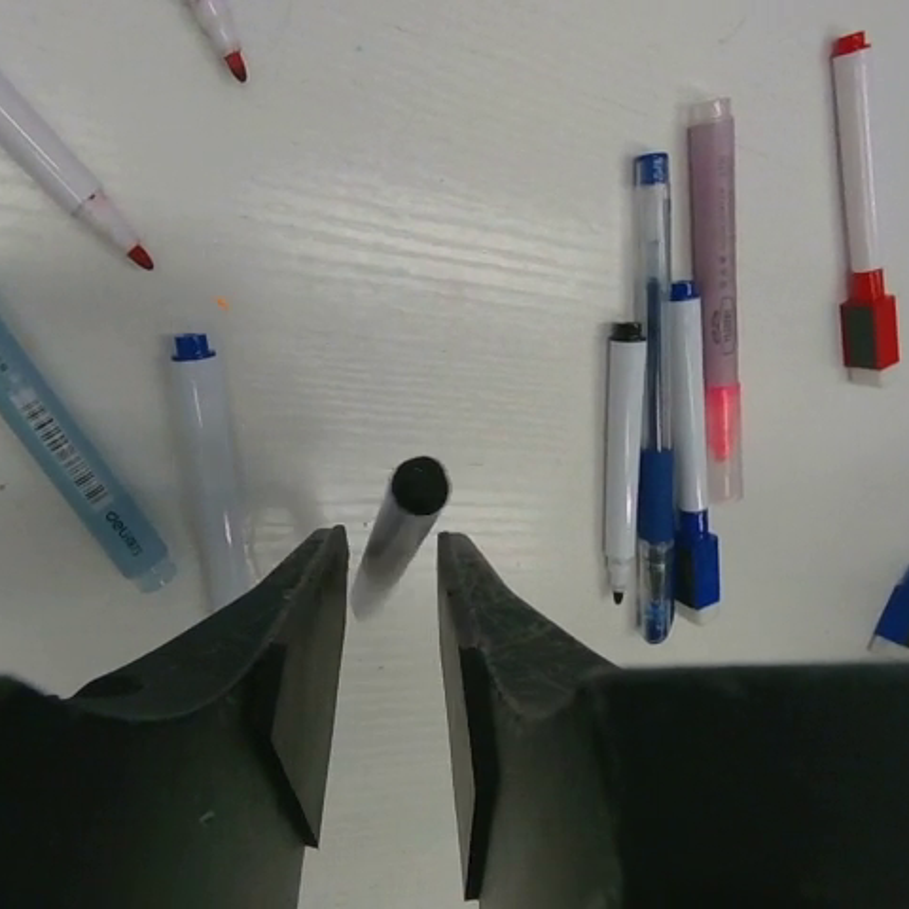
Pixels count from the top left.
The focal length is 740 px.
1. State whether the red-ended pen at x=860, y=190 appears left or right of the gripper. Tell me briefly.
Going by the photo, right.
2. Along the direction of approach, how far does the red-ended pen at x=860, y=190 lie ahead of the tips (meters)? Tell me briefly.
Around 0.130 m forward.
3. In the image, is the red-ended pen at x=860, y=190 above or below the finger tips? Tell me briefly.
In the image, the red-ended pen at x=860, y=190 is above the finger tips.
